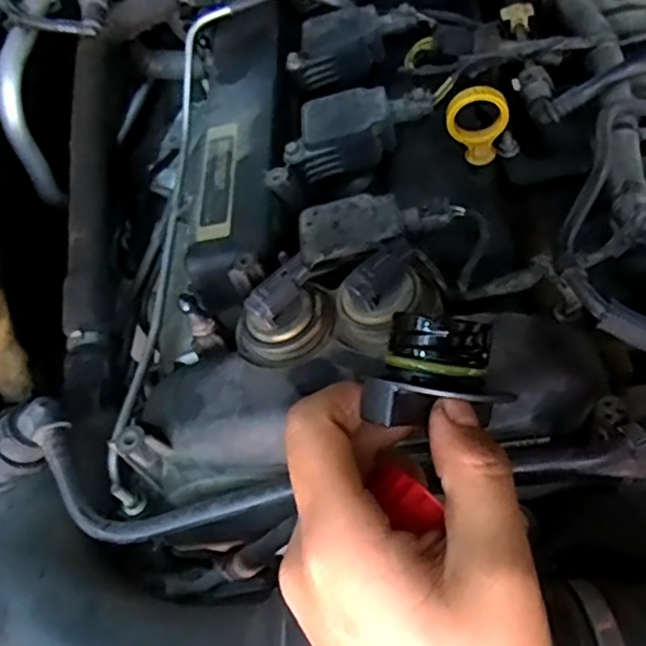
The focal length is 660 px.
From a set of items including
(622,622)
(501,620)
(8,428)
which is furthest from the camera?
(8,428)

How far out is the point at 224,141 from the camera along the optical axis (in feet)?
1.358

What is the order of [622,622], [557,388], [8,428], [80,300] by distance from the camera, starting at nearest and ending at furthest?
[622,622] → [557,388] → [8,428] → [80,300]

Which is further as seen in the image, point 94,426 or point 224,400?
point 94,426

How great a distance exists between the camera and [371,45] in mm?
463

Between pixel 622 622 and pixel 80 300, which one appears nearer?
pixel 622 622

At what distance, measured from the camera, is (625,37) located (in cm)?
45.3

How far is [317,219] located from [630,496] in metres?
0.210

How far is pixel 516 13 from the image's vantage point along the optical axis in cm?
42.8

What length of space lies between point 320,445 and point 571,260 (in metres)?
0.172

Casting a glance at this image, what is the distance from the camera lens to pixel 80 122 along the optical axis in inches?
19.34

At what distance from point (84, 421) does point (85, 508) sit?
13.5 cm

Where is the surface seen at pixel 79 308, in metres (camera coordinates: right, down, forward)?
(-0.164, -0.009, 0.442)

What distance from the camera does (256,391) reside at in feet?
0.997

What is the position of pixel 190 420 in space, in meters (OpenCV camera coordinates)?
(-0.063, 0.046, 0.311)

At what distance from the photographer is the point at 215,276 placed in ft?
1.193

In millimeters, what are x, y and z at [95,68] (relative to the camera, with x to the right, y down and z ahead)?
(-179, -200, 519)

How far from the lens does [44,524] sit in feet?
1.028

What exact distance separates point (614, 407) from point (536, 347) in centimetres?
4.0

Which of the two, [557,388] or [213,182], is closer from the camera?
[557,388]

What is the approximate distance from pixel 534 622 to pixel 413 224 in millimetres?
212

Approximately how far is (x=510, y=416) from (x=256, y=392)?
114mm

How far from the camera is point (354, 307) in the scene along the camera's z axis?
302mm
